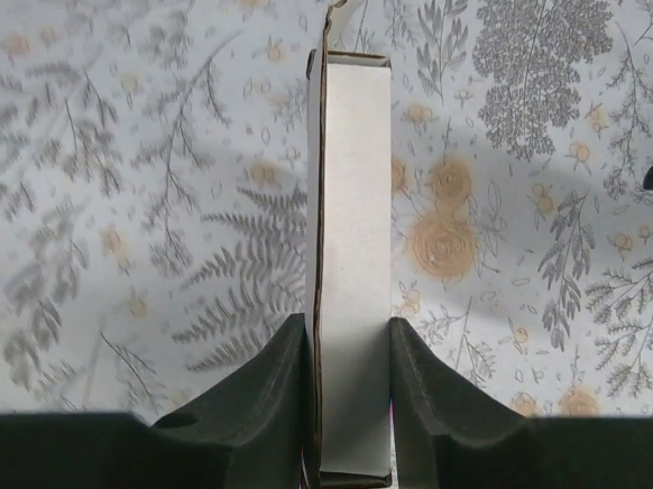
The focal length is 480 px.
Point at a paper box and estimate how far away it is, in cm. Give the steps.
Location: (348, 77)
Endpoints: (309, 243), (389, 243)
Size in pixels = 389 - 309 = 80 px
Real size: about 2.5 cm
Depth = focal length * real size / size in pixels = 480 * 2.5 / 80 = 15.0 cm
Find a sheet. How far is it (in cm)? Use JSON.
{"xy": [93, 193], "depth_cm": 28.1}
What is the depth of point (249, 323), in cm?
28.8
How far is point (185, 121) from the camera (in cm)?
29.3
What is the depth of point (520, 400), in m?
0.309
